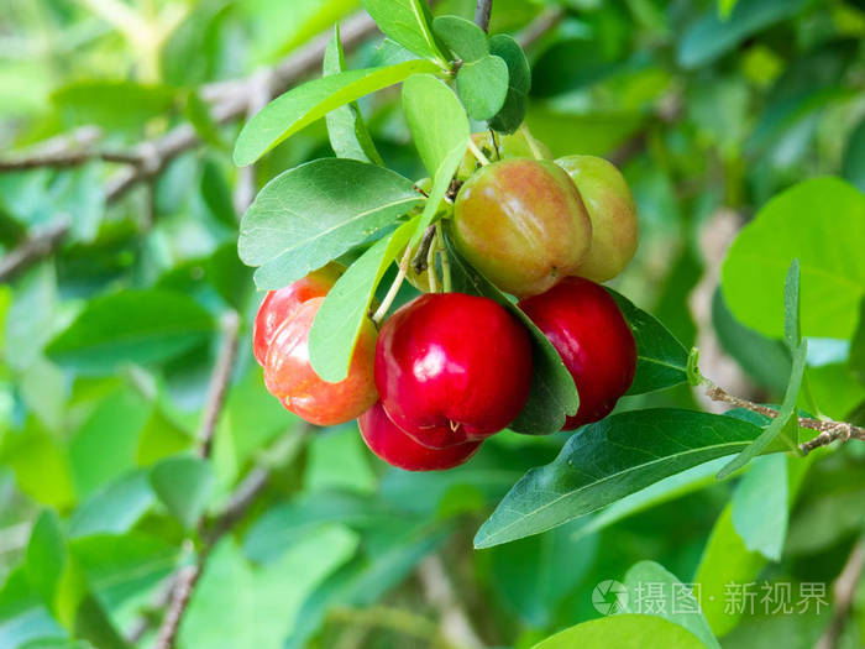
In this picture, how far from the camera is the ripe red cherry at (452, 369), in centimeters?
18.9
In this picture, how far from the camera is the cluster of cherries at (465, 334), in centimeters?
18.8
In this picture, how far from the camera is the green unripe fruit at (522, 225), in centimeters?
19.2
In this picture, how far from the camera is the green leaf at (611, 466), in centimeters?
19.9
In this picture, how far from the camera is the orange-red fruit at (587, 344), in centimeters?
19.5
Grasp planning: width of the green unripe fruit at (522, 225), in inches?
0.8
